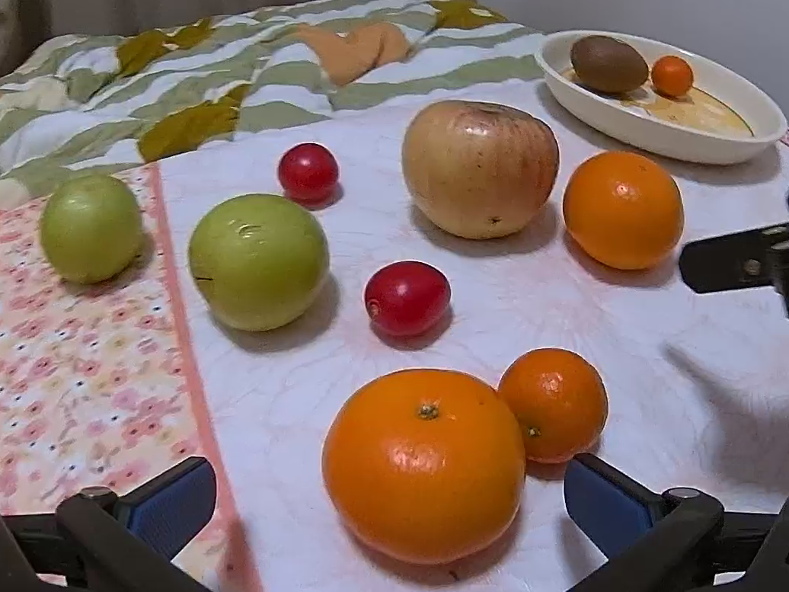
Distance of the larger orange @ (423, 453) from the lens? Tell me briefly. Answer: The larger orange @ (423, 453) is at a depth of 5.5in.
Distance of the green fruit @ (259, 254) from the lens? Tell me briefly. Answer: The green fruit @ (259, 254) is at a depth of 7.8in.
Distance of the red cherry tomato @ (407, 299) from the lens? Tell me briefly. Answer: The red cherry tomato @ (407, 299) is at a depth of 8.3in.
